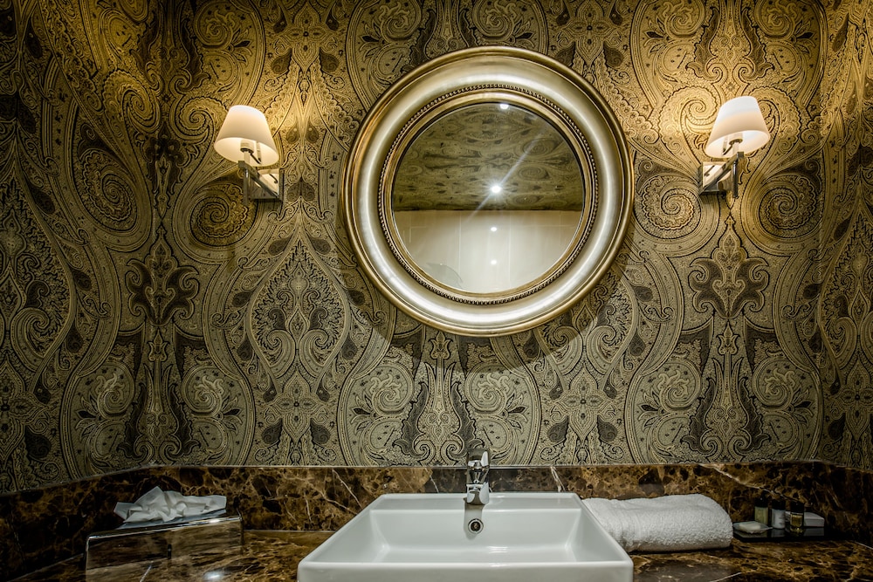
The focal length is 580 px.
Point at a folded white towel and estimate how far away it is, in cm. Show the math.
Position in the image: (664, 523)
Edge pixels: (582, 502), (732, 528)
Size in pixels = sqrt((732 - 582)^2 + (528 - 502)^2) = 152 px
True size: about 31.7 cm
Distance = focal length * true size / size in pixels = 580 * 31.7 / 152 = 121.0 cm
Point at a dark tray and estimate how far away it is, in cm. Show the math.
Position in the image: (785, 536)
Edge pixels: (733, 536), (834, 536)
Size in pixels = 834 - 733 = 101 px
True size: about 22.0 cm
Distance = focal length * true size / size in pixels = 580 * 22.0 / 101 = 126.3 cm
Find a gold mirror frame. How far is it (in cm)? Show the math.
Position in the image: (445, 96)
Edge pixels: (372, 279), (600, 96)
Size in pixels = sqrt((600 - 372)^2 + (279 - 96)^2) = 292 px
True size: about 72.0 cm
Distance = focal length * true size / size in pixels = 580 * 72.0 / 292 = 143.0 cm
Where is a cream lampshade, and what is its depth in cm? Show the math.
Position in the image: (737, 128)
Edge pixels: (711, 157), (759, 106)
Size in pixels = sqrt((759 - 711)^2 + (157 - 106)^2) = 70 px
True size: about 16.1 cm
Distance = focal length * true size / size in pixels = 580 * 16.1 / 70 = 133.4 cm
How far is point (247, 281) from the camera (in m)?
1.447
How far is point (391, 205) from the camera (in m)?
1.445
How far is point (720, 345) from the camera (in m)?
1.411
